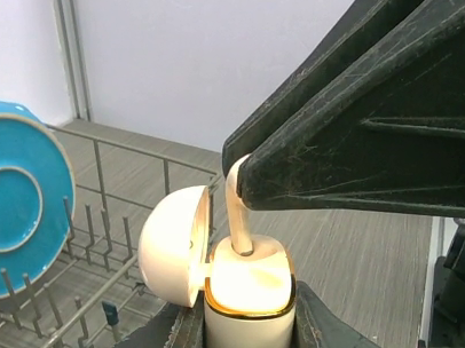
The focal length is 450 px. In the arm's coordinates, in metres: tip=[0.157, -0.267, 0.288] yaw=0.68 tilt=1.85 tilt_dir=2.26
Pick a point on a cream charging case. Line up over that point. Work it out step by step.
Cream charging case: at (249, 289)
Spot straight below the gripper: (248, 288)
Gap right in the picture ≈ -0.001 m
Gap up in the picture ≈ -0.030 m
Picture right, in the arm's axes = (cos(yaw), sin(yaw)) = (cos(0.68), sin(0.68)) = (0.778, 0.629)
Picture up, in the arm's axes = (-sin(yaw), cos(yaw)) = (-0.629, 0.778)
Move = gap right * picture right + gap up * picture up = -0.001 * (0.778, 0.629) + (-0.030) * (-0.629, 0.778) = (0.018, -0.024) m
Target = tip + move = (0.157, -0.267) + (0.018, -0.024) = (0.175, -0.291) m
Distance to move = sqrt(0.018^2 + (-0.024)^2) = 0.030 m
Lined up to begin with (within 0.02 m)? 0.030 >= 0.02, so no
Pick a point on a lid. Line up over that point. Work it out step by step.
Lid: at (174, 234)
Spot straight below the gripper: (248, 288)
Gap right in the picture ≈ -0.017 m
Gap up in the picture ≈ -0.031 m, ignoring height (the point only appears above the landing spot because of the viewpoint)
Picture right, in the arm's axes = (cos(yaw), sin(yaw)) = (cos(0.68), sin(0.68)) = (0.778, 0.629)
Picture up, in the arm's axes = (-sin(yaw), cos(yaw)) = (-0.629, 0.778)
Move = gap right * picture right + gap up * picture up = -0.017 * (0.778, 0.629) + (-0.031) * (-0.629, 0.778) = (0.006, -0.035) m
Target = tip + move = (0.157, -0.267) + (0.006, -0.035) = (0.163, -0.302) m
Distance to move = sqrt(0.006^2 + (-0.035)^2) = 0.036 m
Lined up to begin with (within 0.02 m)? 0.036 >= 0.02, so no
